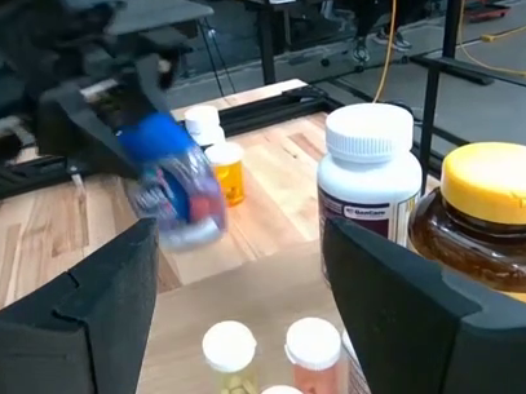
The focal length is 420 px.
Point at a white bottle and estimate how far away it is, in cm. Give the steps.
Pixel: (371, 168)
Endpoints: (320, 165), (420, 178)
Span in pixels = √((420 - 320)² + (178 - 165)²) = 101 px
True span ≈ 5.8 cm
Depth = focal length · true span / span in pixels = 420 · 5.8 / 101 = 24.1 cm
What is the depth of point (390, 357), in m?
0.075
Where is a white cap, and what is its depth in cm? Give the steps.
Pixel: (368, 127)
Endpoints: (326, 133), (412, 133)
Span in pixels = 412 - 326 = 86 px
True span ≈ 4.9 cm
Depth = focal length · true span / span in pixels = 420 · 4.9 / 86 = 23.9 cm
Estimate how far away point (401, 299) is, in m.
0.071
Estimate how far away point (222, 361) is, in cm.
20.1
